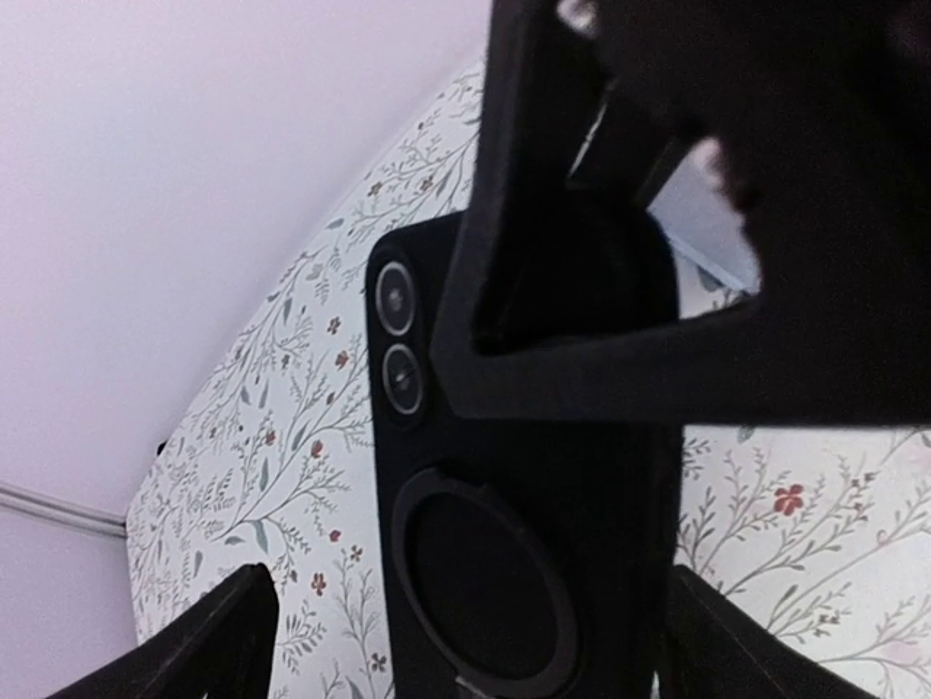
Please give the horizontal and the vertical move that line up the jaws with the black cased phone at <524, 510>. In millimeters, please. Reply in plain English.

Just 11 millimetres right and 26 millimetres up.

